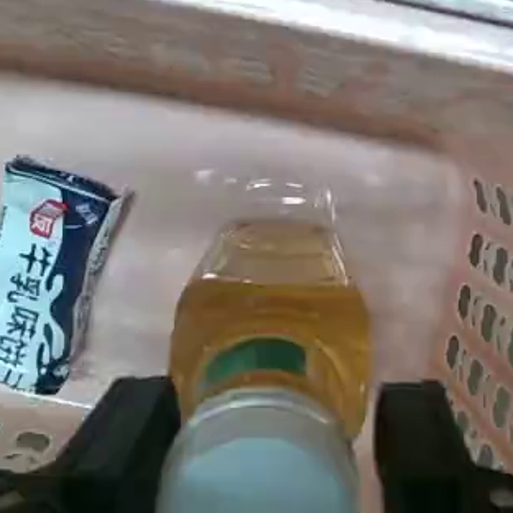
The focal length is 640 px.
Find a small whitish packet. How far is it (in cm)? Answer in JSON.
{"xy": [58, 221], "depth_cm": 25.0}
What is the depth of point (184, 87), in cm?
25.6
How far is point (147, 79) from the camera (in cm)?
25.3
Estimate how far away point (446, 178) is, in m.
0.270
